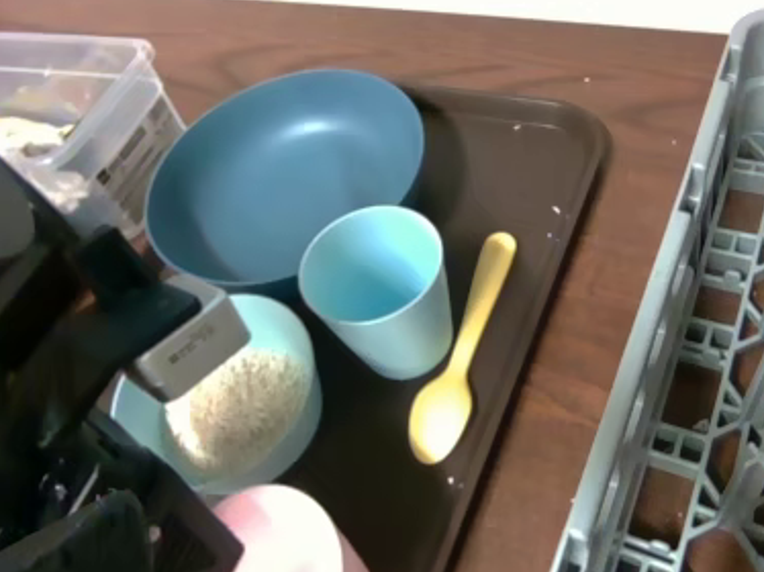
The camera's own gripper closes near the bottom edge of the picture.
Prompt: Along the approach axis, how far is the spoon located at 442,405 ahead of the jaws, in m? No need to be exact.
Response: 0.25 meters

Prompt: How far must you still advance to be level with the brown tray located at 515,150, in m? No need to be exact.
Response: 0.42 meters

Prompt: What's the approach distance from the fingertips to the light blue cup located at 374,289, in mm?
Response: 288 millimeters

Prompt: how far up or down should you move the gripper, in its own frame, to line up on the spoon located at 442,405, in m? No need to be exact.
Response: Down: 0.14 meters

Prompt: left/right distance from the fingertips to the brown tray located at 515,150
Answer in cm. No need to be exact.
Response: Right: 4 centimeters

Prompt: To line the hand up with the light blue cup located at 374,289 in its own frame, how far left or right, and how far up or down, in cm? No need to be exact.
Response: Left: 5 centimeters / down: 8 centimeters

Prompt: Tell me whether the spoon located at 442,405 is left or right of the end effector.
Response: Left

